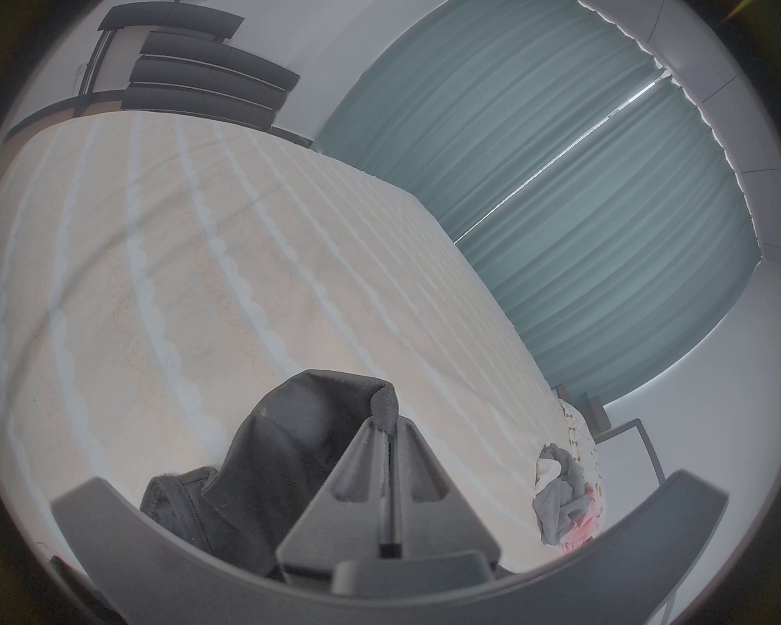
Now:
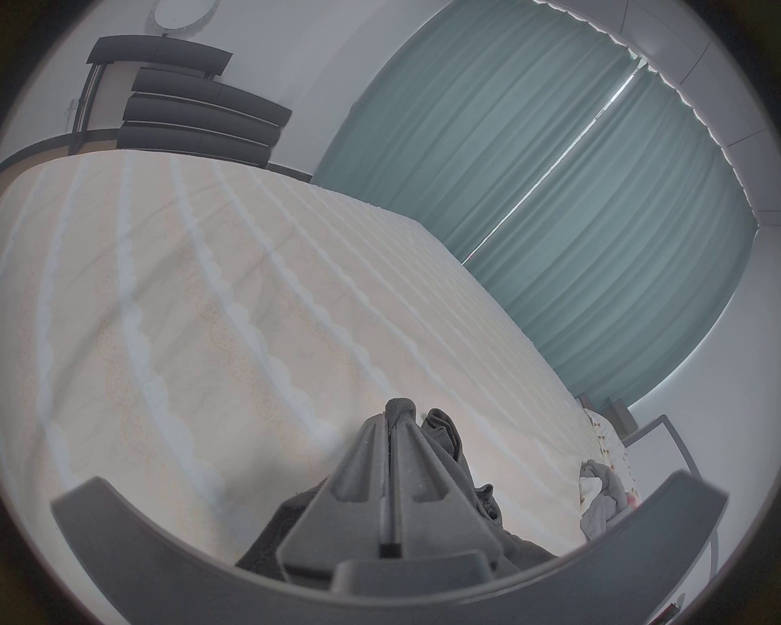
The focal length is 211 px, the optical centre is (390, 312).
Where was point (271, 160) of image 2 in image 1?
[275, 124]
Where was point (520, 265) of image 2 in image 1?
[512, 249]
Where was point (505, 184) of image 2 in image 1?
[507, 167]
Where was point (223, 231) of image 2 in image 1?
[215, 182]
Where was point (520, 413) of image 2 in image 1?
[480, 380]
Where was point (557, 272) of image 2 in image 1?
[548, 261]
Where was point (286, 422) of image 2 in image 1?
[241, 327]
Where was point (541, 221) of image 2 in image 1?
[538, 209]
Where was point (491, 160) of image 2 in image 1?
[496, 142]
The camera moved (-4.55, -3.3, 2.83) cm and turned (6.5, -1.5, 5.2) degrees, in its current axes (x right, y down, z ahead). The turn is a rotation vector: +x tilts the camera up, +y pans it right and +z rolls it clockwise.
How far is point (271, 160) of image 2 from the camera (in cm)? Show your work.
Match in image 1: (275, 124)
Lens distortion: too large to triangulate
Depth ≈ 143.7 cm
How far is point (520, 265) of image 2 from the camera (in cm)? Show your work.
Match in image 1: (512, 249)
Lens distortion: too large to triangulate
Depth ≈ 118.9 cm
